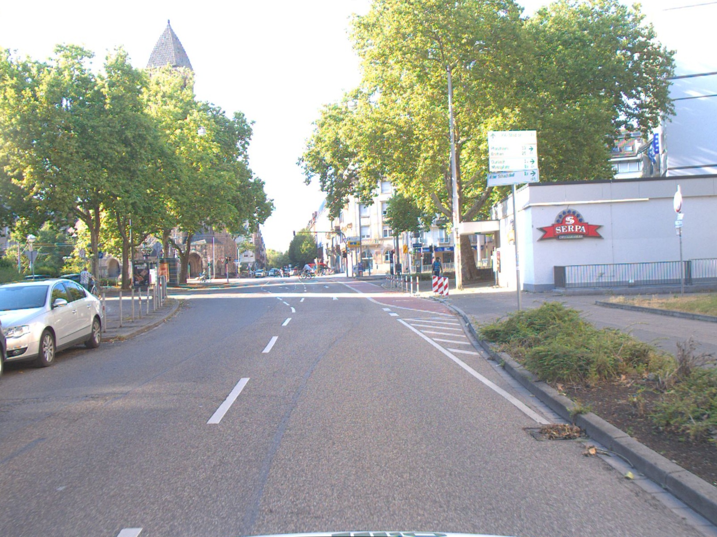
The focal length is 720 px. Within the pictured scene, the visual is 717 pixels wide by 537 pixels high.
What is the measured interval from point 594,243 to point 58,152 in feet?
110

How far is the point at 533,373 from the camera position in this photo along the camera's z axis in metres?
9.74

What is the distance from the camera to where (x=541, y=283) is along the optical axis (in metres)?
30.8

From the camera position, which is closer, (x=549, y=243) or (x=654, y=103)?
(x=549, y=243)

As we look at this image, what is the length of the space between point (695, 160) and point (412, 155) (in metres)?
20.5

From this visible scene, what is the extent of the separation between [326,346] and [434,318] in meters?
7.89

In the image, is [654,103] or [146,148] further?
[146,148]

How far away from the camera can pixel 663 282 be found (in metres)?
30.6

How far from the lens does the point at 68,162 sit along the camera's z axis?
46.6 m

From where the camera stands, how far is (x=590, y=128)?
36.9 meters

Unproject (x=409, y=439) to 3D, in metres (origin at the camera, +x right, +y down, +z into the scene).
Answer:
(0.46, 1.47, 6.52)

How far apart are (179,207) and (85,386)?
170 feet

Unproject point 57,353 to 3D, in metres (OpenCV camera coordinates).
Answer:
(-5.31, 1.43, 12.70)

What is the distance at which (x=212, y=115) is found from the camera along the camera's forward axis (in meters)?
78.5

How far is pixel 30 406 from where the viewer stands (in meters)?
8.78

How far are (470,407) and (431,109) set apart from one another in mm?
30244

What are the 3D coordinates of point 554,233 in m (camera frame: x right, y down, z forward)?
(8.28, -1.42, 30.66)

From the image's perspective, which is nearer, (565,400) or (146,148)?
(565,400)

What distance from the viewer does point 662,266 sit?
30.6 m

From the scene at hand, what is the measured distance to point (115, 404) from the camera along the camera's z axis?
27.7 feet

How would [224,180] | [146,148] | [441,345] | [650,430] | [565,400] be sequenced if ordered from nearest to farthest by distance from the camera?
[650,430]
[565,400]
[441,345]
[146,148]
[224,180]

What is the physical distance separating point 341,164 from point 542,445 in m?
38.3

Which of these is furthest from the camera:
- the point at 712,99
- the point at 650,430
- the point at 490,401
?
the point at 712,99
